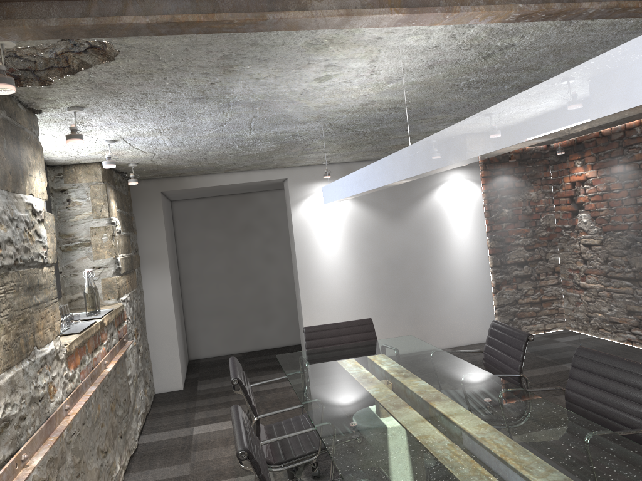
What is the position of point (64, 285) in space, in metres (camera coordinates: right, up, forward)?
(-1.89, -0.33, 4.11)

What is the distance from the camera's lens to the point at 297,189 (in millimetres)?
5845

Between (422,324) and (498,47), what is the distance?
419 cm

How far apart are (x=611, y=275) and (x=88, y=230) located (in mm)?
4041

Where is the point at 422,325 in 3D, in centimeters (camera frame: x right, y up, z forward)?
(112, -94, 612)

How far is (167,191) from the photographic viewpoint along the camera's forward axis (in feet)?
18.5

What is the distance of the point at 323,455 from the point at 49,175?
2765mm

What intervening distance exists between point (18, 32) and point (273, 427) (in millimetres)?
2292

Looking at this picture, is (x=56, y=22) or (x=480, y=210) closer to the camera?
(x=56, y=22)

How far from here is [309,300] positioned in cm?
587

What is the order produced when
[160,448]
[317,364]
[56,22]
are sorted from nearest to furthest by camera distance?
1. [56,22]
2. [317,364]
3. [160,448]

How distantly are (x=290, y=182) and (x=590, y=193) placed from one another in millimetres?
2840

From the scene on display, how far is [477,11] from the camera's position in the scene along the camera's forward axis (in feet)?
5.35

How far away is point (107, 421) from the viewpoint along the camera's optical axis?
3338mm

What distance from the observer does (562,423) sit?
6.39 ft

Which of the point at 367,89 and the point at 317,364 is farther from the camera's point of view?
the point at 317,364

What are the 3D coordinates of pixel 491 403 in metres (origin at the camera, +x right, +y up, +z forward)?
(0.68, -0.65, 2.23)

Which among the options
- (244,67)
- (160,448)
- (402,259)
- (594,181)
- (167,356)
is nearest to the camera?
(244,67)

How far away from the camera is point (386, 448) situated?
1888 millimetres

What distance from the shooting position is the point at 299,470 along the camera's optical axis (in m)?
2.67

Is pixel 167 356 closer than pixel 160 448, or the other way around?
pixel 160 448

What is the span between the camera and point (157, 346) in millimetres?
5573

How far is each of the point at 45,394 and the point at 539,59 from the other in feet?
8.50
